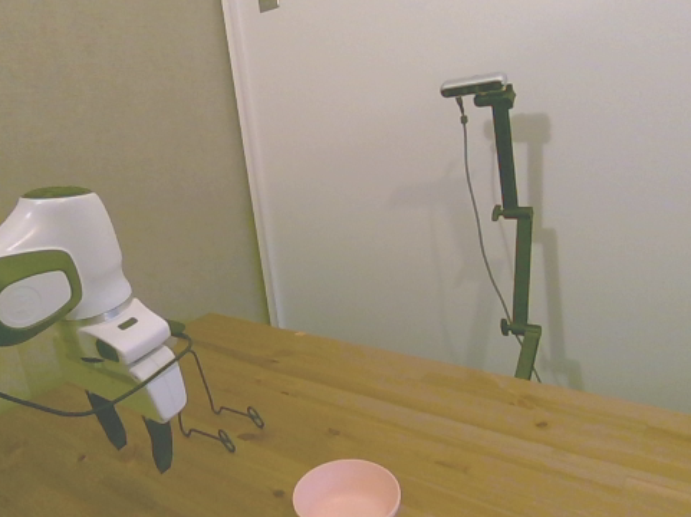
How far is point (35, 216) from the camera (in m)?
0.543
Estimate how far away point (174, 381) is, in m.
0.603
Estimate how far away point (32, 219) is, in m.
0.541
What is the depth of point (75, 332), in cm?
59.4
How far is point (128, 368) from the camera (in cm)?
58.3
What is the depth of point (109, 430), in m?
0.710
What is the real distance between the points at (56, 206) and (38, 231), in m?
0.031
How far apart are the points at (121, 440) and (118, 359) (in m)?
0.205
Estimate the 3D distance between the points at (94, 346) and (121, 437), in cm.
19.4
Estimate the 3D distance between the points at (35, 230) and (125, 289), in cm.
11.7
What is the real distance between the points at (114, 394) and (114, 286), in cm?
13.5
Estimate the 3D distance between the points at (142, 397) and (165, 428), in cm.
7.1
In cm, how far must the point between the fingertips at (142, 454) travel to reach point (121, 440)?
4.1
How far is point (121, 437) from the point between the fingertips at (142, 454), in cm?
4.2
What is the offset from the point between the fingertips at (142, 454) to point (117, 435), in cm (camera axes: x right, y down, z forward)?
-3.7, -1.8, 1.5
